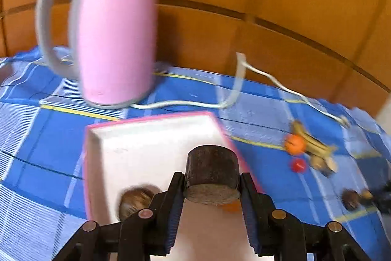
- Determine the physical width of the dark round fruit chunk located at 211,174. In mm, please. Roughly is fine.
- 32 millimetres
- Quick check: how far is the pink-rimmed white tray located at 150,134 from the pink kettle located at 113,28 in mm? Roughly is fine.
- 159 millimetres
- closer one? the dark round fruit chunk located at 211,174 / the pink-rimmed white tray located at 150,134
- the dark round fruit chunk
